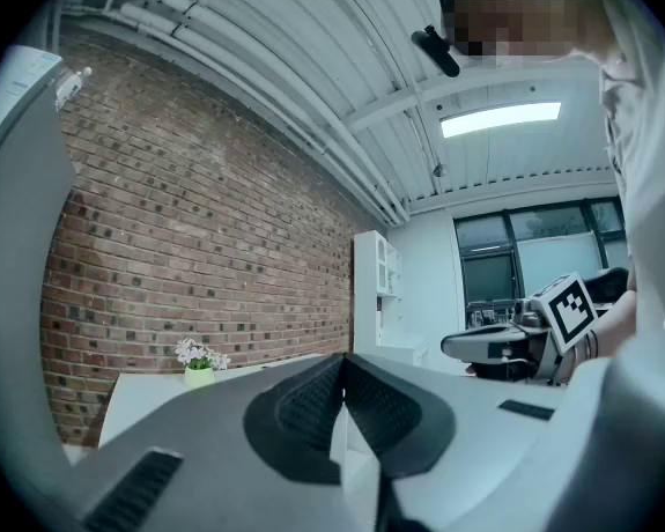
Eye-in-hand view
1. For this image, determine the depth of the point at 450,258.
around 229.6 centimeters
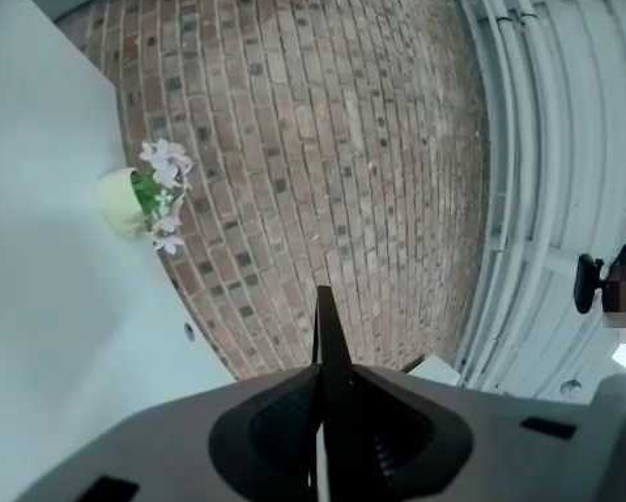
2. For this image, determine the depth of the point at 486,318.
around 126.3 centimeters
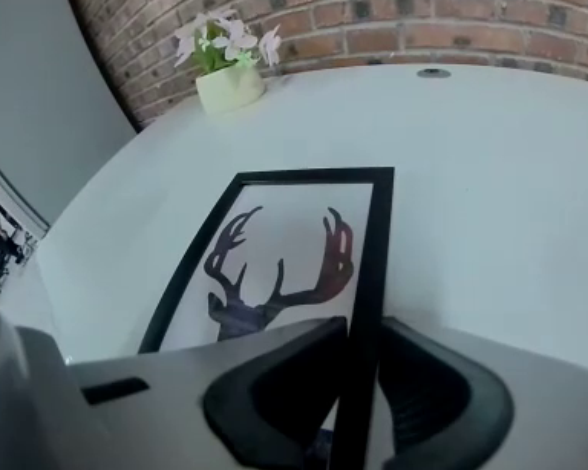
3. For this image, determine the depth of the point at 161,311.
around 17.5 centimeters
